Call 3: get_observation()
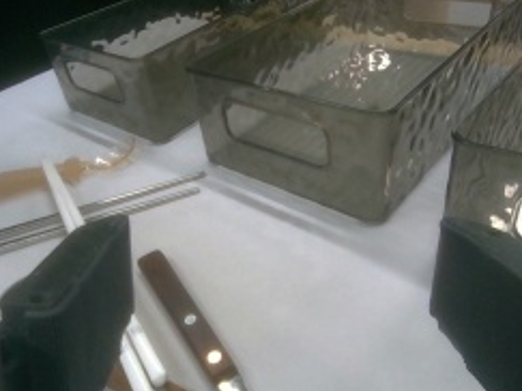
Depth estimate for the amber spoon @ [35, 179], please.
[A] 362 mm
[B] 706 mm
A
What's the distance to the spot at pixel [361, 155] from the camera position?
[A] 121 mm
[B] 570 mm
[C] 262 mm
C
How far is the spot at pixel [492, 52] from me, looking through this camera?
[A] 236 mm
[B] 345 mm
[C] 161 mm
B
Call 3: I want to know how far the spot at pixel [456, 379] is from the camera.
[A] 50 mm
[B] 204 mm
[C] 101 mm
B
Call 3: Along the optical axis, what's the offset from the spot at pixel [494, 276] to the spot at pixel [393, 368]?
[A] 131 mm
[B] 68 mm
A
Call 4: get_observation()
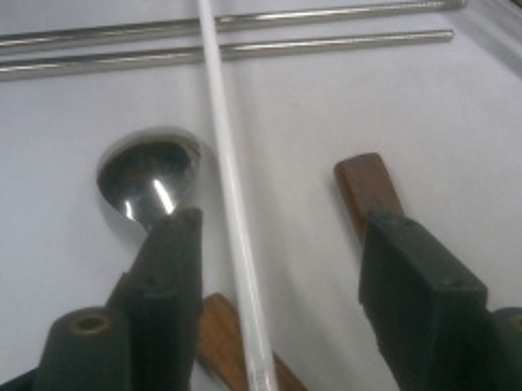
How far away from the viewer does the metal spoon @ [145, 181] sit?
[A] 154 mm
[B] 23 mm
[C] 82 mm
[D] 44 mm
A
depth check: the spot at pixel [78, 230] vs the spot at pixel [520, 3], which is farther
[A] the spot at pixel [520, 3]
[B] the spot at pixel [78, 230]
A
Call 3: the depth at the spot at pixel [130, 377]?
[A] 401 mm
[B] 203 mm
B
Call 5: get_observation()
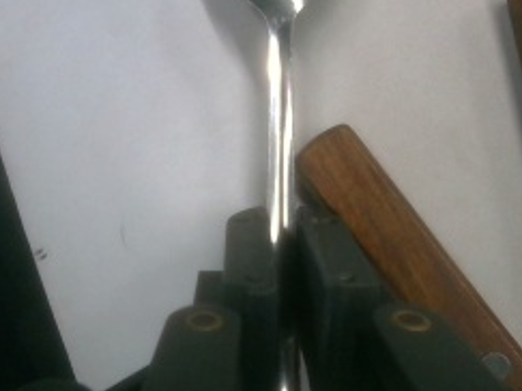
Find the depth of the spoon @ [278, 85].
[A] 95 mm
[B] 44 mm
A
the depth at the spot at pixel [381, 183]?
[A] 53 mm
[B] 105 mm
B
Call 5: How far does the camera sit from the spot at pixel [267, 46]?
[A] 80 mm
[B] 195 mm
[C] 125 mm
C
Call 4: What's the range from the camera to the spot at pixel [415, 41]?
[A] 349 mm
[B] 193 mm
B
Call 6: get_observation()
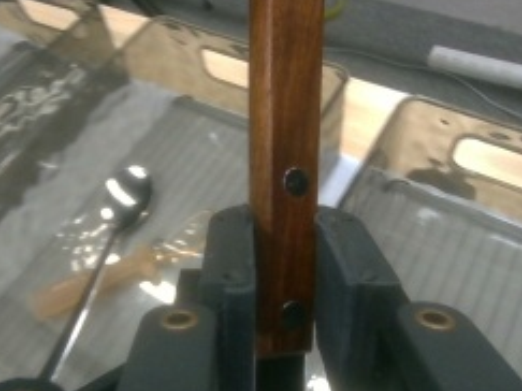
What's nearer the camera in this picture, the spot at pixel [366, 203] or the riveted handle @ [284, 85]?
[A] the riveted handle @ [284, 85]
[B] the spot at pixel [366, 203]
A
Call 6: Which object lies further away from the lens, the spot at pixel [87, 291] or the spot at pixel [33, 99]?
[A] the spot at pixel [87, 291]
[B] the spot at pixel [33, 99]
B
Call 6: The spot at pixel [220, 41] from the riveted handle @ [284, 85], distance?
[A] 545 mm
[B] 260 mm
B
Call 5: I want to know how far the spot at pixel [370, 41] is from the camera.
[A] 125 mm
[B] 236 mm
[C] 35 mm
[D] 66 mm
A
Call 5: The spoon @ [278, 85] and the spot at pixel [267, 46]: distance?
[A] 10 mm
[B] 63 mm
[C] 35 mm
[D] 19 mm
C
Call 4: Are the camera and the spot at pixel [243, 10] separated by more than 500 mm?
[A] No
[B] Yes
A
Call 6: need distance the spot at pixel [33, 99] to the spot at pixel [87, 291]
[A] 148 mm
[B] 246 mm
A
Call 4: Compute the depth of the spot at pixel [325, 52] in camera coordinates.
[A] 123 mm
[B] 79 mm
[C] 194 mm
C
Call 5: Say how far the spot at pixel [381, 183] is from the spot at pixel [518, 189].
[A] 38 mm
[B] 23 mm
A
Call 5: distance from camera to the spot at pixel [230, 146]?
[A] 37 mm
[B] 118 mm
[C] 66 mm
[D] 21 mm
B
